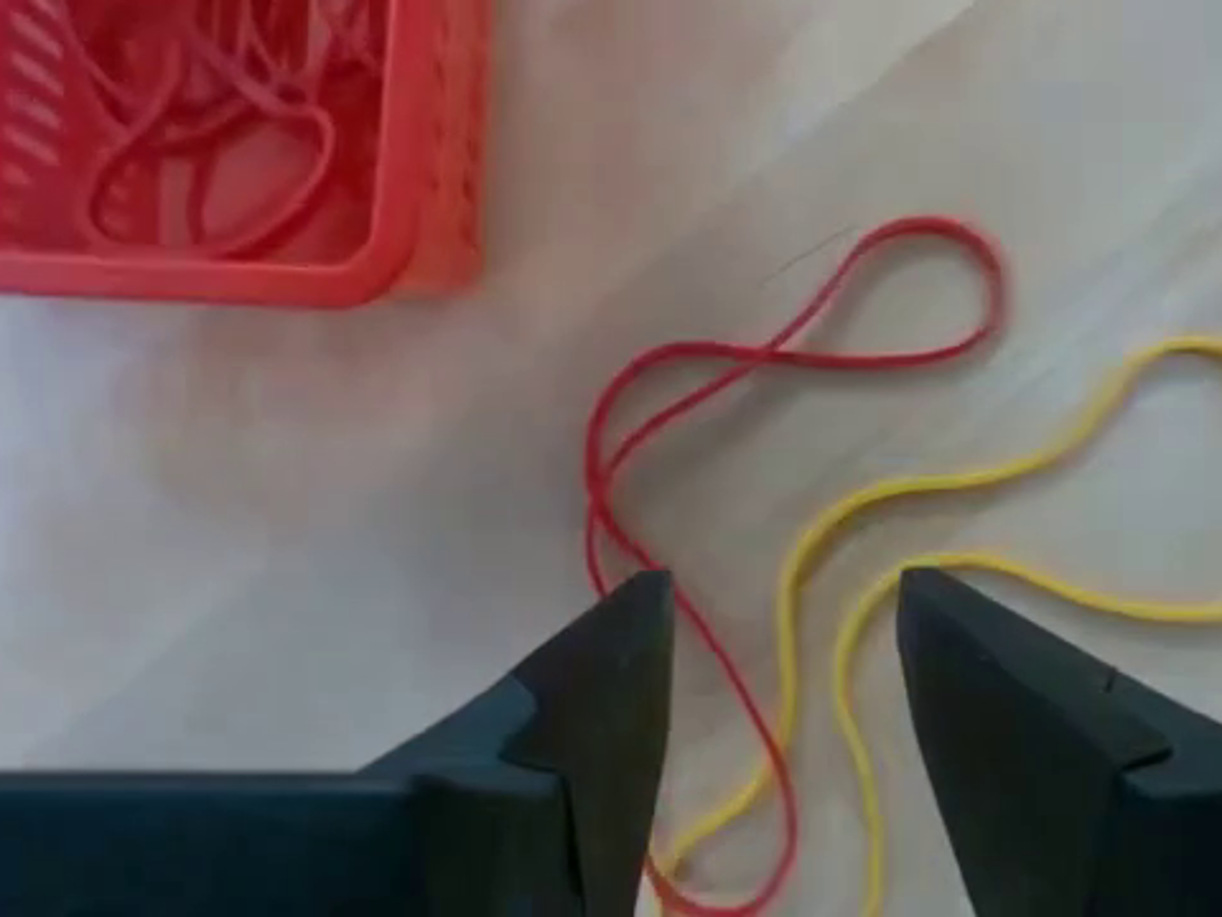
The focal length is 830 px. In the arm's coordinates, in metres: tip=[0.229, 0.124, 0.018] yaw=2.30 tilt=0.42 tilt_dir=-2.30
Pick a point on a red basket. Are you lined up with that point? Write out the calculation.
Red basket: at (6, 131)
Where the gripper would land: (791, 591)
Gap right in the picture ≈ -0.130 m
Gap up in the picture ≈ 0.078 m
Picture right, in the arm's axes = (cos(yaw), sin(yaw)) = (cos(2.30), sin(2.30)) = (-0.666, 0.746)
Picture up, in the arm's axes = (-sin(yaw), cos(yaw)) = (-0.746, -0.666)
Move = gap right * picture right + gap up * picture up = -0.130 * (-0.666, 0.746) + 0.078 * (-0.746, -0.666) = (0.028, -0.149) m
Goal = tip + move = (0.229, 0.124) + (0.028, -0.149) = (0.257, -0.025) m
Length of the move = sqrt(0.028^2 + (-0.149)^2) = 0.152 m
Lined up (within 0.02 m)? 0.152 >= 0.02, so no
